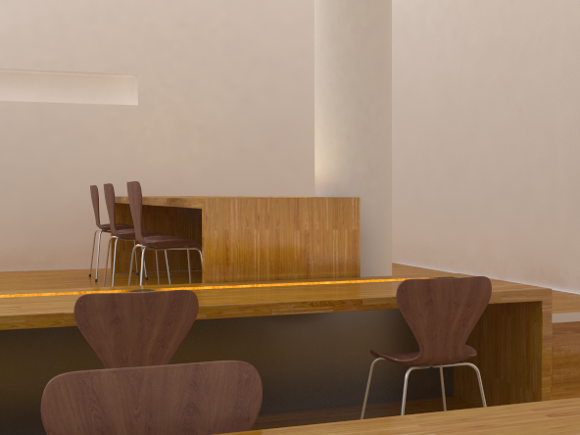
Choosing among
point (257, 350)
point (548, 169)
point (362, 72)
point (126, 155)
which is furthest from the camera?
point (126, 155)

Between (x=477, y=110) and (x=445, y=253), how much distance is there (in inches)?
47.4

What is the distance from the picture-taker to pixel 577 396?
425cm

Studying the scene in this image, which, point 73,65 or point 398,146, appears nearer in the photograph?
point 73,65

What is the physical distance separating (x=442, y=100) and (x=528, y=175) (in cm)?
135

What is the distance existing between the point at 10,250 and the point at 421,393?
415cm

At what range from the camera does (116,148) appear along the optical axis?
737 cm

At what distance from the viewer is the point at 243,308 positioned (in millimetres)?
3151

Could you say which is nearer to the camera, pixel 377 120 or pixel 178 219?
pixel 377 120

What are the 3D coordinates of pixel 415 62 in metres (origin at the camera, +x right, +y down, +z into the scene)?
(1.07, -1.33, 7.38)

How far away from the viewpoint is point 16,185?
712 centimetres

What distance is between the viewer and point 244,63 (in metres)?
7.72

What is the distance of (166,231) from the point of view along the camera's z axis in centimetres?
700

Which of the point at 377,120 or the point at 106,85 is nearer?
the point at 377,120

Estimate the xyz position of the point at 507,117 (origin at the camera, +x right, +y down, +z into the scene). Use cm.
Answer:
(153, -71, 609)

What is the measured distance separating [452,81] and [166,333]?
4.59 m

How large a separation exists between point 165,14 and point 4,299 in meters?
4.64

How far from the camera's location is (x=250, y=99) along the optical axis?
7741 mm

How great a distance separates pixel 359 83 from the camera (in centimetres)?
459

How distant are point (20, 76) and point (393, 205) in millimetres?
3405

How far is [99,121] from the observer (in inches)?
288

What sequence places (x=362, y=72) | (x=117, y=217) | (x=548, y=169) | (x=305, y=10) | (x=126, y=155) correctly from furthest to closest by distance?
(x=305, y=10) > (x=126, y=155) > (x=117, y=217) > (x=548, y=169) > (x=362, y=72)

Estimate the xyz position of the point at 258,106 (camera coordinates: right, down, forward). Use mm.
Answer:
(-284, -994, 7767)
